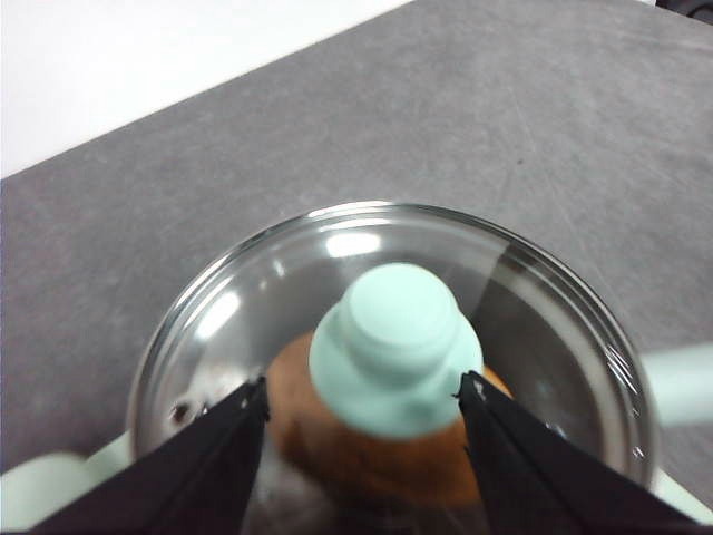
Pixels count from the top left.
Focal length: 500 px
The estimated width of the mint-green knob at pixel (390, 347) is 45 millimetres.
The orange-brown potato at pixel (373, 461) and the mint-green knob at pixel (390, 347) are 42 millimetres apart.
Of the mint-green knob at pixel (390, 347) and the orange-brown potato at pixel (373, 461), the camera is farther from the orange-brown potato.
